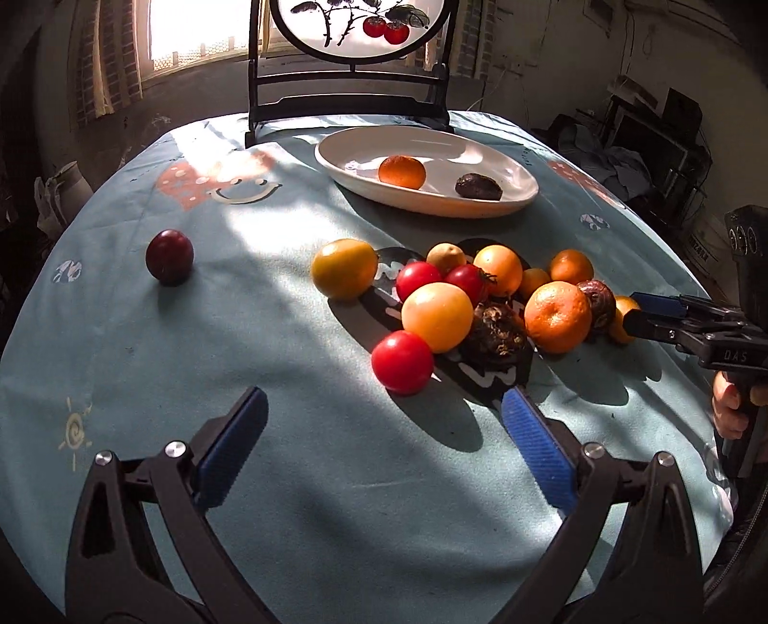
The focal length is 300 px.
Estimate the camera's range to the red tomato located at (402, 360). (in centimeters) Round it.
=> 14cm
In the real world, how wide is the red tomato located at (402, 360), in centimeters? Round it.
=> 3cm
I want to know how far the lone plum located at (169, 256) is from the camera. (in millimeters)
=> 167mm
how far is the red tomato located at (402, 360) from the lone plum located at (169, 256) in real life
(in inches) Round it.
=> 7in
